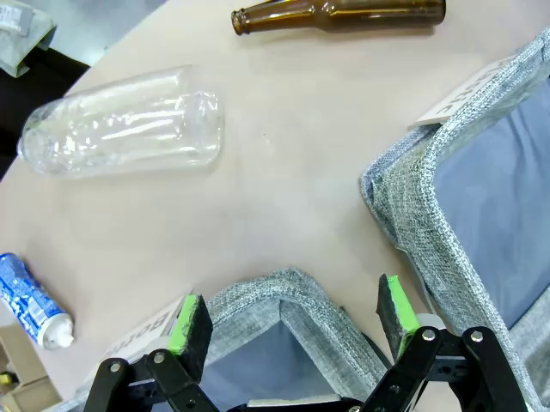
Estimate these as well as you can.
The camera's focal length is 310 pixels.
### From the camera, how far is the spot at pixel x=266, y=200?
The depth of the spot at pixel x=266, y=200 is 0.259 meters.

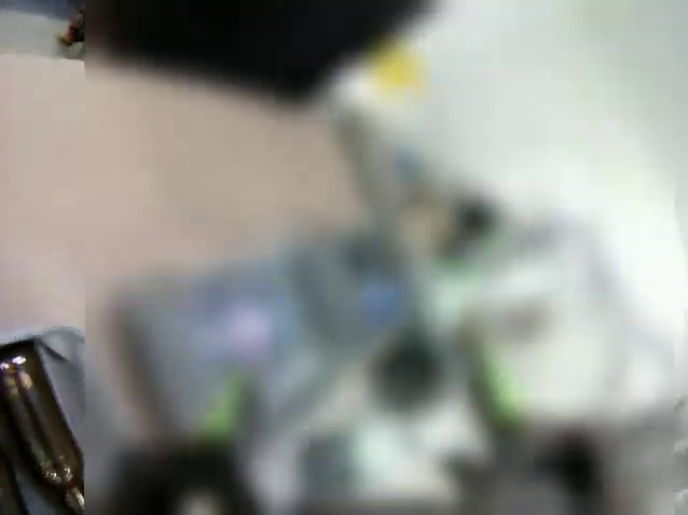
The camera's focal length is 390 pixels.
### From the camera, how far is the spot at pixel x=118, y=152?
The depth of the spot at pixel x=118, y=152 is 0.417 meters.

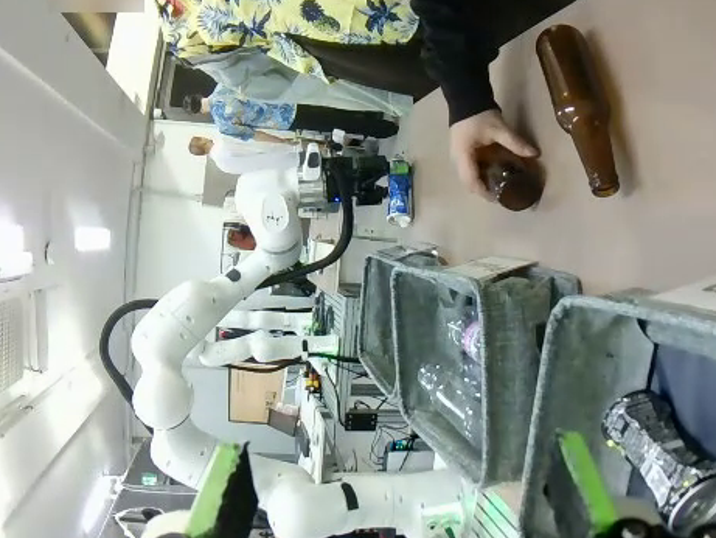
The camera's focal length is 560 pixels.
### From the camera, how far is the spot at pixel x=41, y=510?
The depth of the spot at pixel x=41, y=510 is 3.000 meters.

